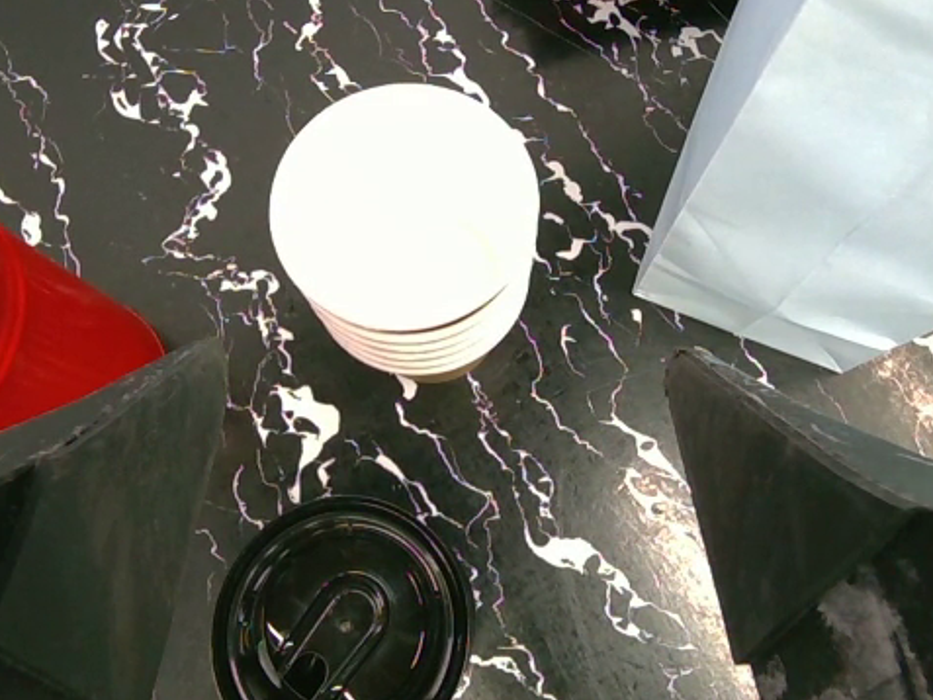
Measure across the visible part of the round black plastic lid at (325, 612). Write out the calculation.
Actual span: about 9.4 cm
Endpoints: (214, 612), (470, 612)
Span in the image = 470 - 214 = 256 px
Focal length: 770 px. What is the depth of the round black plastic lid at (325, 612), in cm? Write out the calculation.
Distance = focal length * actual span / span in the image = 770 * 9.4 / 256 = 28.3 cm
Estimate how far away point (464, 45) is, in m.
0.452
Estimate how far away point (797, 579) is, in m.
0.096
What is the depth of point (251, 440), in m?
0.379
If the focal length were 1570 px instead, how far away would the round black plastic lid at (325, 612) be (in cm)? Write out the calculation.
Distance = focal length * actual span / span in the image = 1570 * 9.4 / 256 = 57.6 cm
